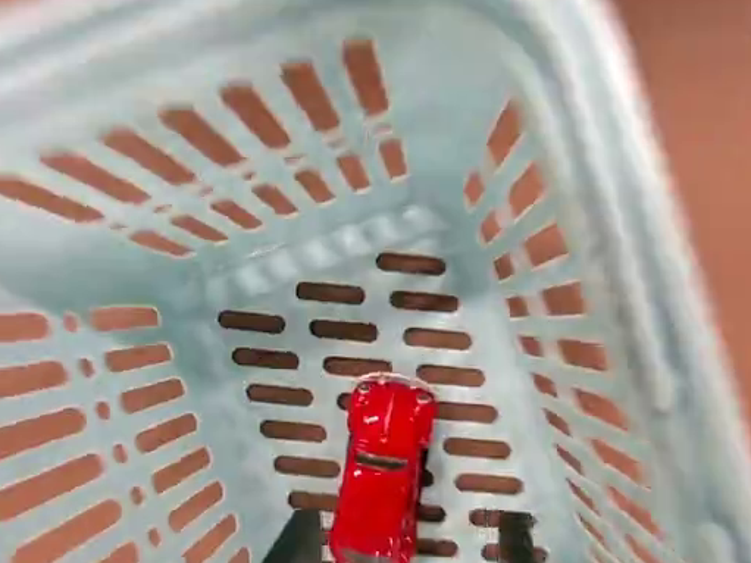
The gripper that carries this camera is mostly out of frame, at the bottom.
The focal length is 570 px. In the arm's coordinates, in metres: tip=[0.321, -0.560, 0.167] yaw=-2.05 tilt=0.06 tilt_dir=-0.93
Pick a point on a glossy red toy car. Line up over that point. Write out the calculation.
Glossy red toy car: at (385, 477)
Going straight down, the gripper lands at: (423, 436)
Offset right in the picture ≈ -0.018 m
Offset up in the picture ≈ -0.019 m
Picture right, in the arm's axes = (cos(yaw), sin(yaw)) = (cos(-2.05), sin(-2.05)) = (-0.461, -0.887)
Picture up, in the arm's axes = (-sin(yaw), cos(yaw)) = (0.887, -0.461)
Move = offset right * picture right + offset up * picture up = -0.018 * (-0.461, -0.887) + (-0.019) * (0.887, -0.461) = (-0.009, 0.025) m
Target = tip + move = (0.321, -0.560) + (-0.009, 0.025) = (0.312, -0.535) m
Length of the move = sqrt((-0.009)^2 + 0.025^2) = 0.027 m
Lined up to begin with (within 0.02 m)? 0.027 >= 0.02, so no
